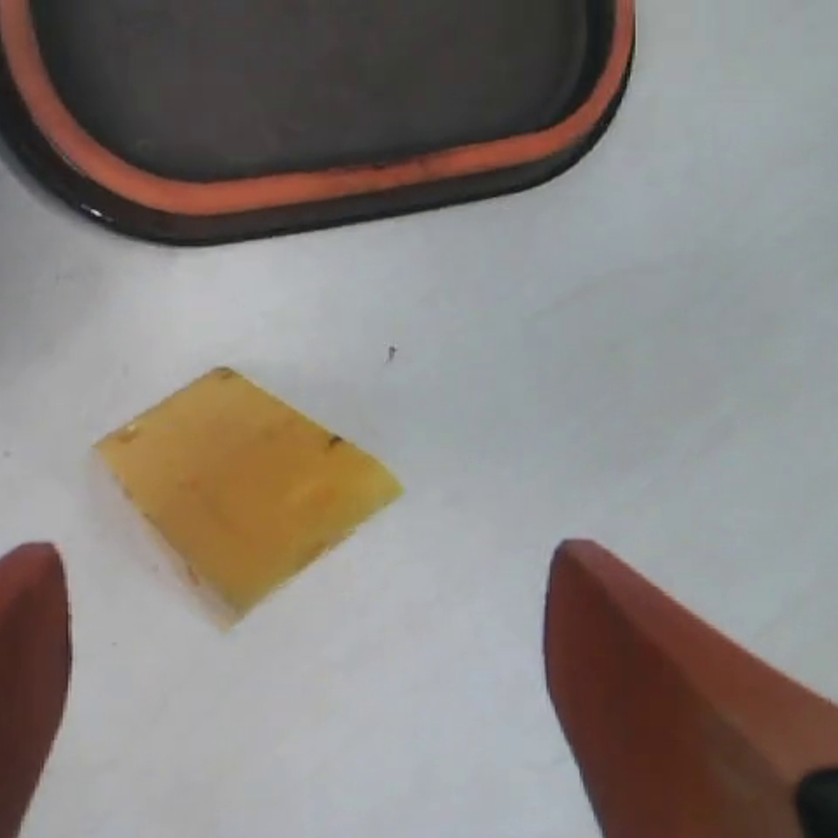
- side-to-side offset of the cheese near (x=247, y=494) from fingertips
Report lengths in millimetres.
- Left by 10mm
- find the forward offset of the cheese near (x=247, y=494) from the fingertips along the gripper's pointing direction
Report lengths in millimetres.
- 24mm
